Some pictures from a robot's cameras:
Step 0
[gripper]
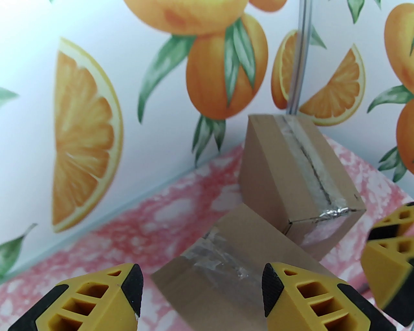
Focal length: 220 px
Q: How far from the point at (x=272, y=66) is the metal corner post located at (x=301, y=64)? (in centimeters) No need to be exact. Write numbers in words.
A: Fifteen centimetres.
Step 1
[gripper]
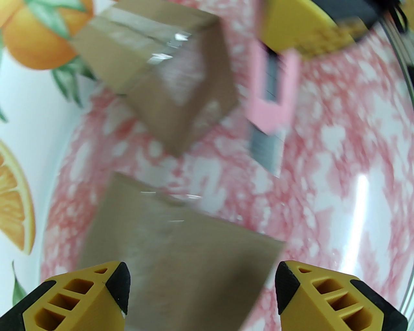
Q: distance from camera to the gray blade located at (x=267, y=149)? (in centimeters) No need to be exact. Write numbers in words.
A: Eleven centimetres.
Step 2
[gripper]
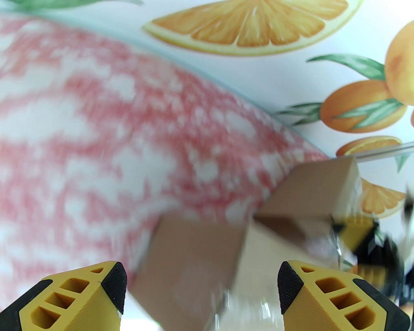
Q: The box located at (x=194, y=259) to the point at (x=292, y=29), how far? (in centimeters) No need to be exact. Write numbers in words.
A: Thirty-five centimetres.
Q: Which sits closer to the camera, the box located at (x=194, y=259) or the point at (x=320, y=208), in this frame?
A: The box located at (x=194, y=259).
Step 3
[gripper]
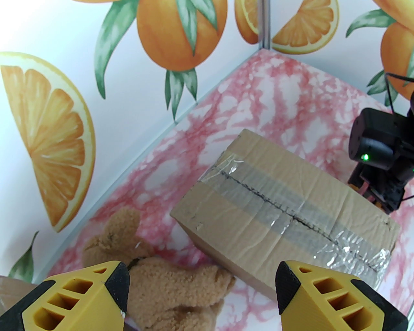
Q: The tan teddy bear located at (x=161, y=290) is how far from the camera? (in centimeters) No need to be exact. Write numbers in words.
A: Twenty-one centimetres.
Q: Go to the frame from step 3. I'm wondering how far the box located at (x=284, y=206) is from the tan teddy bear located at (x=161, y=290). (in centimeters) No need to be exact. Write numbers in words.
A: Sixteen centimetres.
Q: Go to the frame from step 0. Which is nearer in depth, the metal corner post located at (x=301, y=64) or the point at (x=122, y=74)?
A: The point at (x=122, y=74).
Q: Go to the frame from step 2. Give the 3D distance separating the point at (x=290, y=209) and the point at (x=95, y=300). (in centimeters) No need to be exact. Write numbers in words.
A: Thirty-seven centimetres.
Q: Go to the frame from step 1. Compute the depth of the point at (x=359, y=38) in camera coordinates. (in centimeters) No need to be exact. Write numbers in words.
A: Nine centimetres.
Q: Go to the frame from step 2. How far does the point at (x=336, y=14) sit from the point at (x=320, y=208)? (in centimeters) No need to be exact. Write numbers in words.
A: Thirty-two centimetres.
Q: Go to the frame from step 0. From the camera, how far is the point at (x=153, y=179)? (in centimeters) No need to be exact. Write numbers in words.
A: Forty-nine centimetres.
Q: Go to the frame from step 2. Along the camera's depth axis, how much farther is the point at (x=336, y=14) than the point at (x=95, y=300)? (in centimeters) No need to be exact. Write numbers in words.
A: Fifteen centimetres.
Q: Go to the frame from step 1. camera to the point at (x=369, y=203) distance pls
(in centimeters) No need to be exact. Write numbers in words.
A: Twenty-three centimetres.
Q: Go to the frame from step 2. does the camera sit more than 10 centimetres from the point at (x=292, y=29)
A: Yes.
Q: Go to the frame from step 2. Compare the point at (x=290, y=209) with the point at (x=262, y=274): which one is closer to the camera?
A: The point at (x=262, y=274).
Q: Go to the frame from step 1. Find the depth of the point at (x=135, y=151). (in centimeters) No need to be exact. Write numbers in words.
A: Thirty-six centimetres.
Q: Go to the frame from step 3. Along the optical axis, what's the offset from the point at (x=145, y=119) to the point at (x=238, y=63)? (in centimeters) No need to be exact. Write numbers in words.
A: Sixteen centimetres.
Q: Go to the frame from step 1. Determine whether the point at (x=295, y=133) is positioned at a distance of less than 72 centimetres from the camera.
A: Yes.
